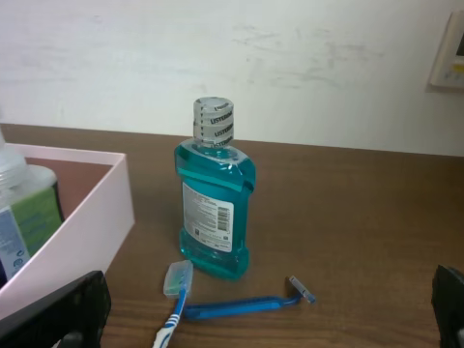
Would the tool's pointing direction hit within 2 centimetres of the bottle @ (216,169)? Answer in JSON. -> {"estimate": false}
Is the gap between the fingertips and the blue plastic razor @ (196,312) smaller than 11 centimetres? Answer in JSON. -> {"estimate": false}
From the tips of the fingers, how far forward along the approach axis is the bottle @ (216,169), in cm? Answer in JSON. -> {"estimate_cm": 15.7}
